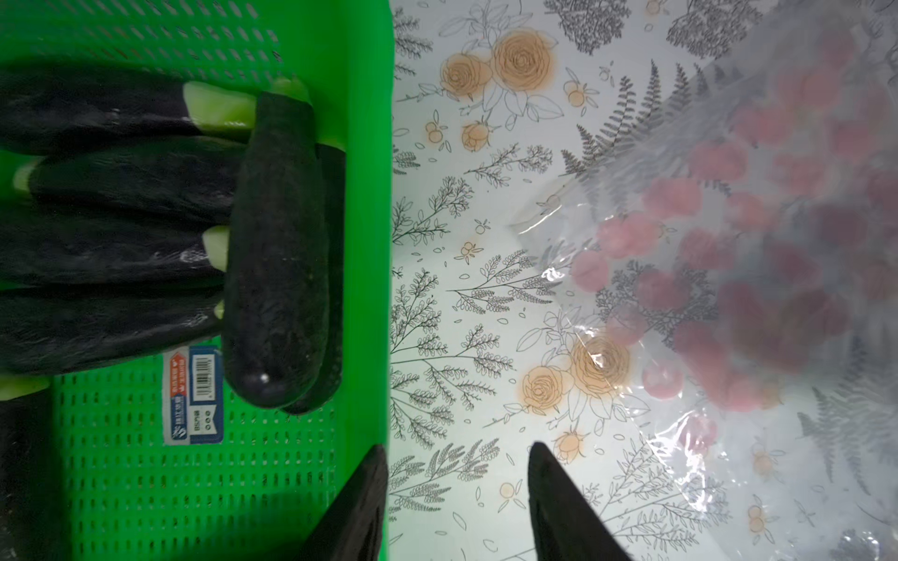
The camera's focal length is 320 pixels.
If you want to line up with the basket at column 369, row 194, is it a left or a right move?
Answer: I'd say left.
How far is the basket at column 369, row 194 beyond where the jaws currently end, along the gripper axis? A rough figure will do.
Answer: About 5 cm along the axis.
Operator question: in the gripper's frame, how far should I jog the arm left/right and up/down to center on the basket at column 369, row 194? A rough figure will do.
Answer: Move 3 cm to the left and 6 cm up.
